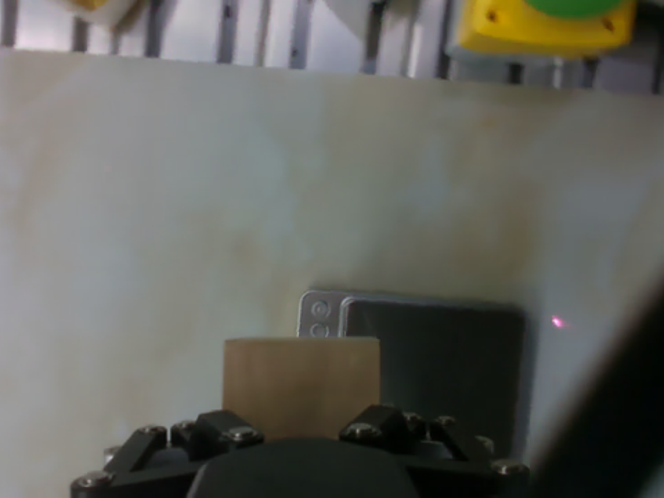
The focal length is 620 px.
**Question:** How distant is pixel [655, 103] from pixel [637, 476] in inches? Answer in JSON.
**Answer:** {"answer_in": 8.6}

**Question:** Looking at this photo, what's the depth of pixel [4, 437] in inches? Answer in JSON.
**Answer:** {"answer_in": 14.4}

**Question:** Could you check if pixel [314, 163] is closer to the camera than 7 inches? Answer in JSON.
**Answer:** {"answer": false}

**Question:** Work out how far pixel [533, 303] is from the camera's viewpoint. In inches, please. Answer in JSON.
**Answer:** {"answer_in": 14.4}

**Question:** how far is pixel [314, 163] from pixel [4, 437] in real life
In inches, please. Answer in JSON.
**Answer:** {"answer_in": 9.6}

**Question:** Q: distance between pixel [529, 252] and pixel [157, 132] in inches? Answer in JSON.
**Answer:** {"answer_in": 8.7}

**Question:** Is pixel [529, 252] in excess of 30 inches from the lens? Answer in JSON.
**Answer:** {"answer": false}

